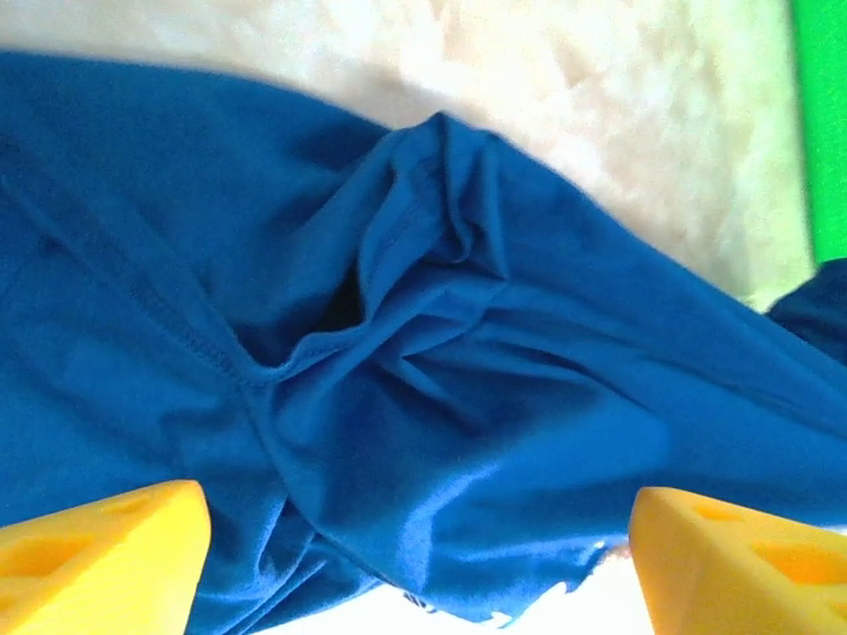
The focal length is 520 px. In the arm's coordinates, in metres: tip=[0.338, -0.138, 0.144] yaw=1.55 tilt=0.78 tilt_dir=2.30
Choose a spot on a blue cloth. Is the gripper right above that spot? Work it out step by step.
Blue cloth: pixel (421, 373)
Spot straight below the gripper: (238, 430)
Error right in the picture: about 0.067 m
Error up in the picture: about 0.019 m
Picture right, in the arm's axes = (cos(yaw), sin(yaw)) = (cos(1.55), sin(1.55)) = (0.021, 1.000)
Picture up, in the arm's axes = (-sin(yaw), cos(yaw)) = (-1.000, 0.021)
Move = error right * picture right + error up * picture up = 0.067 * (0.021, 1.000) + 0.019 * (-1.000, 0.021) = (-0.018, 0.067) m
Goal = tip + move = (0.338, -0.138) + (-0.018, 0.067) = (0.320, -0.071) m
Distance to move = sqrt((-0.018)^2 + 0.067^2) = 0.069 m
Lined up (within 0.02 m)? 0.069 >= 0.02, so no
